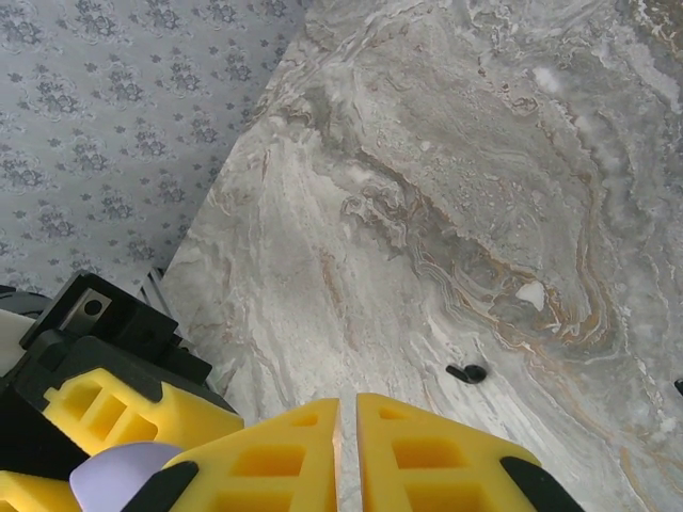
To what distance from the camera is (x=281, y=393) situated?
436 mm

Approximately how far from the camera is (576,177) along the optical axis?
0.985 ft

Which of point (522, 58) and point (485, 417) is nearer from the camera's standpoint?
point (485, 417)

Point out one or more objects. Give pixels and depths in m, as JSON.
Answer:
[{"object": "small black earbud", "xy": [467, 372], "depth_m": 0.301}, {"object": "lid", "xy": [116, 477], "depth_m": 0.088}]

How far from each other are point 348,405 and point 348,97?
1.567 feet

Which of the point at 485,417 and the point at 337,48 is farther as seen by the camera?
the point at 337,48

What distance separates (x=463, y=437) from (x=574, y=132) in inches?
12.24

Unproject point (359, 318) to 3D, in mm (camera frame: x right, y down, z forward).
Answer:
(15, 59, 395)

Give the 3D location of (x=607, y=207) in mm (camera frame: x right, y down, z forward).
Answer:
(180, -33, 281)

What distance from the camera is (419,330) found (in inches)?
13.74

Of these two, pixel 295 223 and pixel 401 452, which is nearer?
pixel 401 452

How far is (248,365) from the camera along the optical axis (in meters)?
0.484

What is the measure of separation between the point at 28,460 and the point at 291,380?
0.307 m

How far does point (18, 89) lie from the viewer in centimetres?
53.0

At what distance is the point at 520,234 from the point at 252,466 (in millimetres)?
294

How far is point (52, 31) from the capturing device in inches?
20.68

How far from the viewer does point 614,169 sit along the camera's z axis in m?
0.285

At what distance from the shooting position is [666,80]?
27.9cm
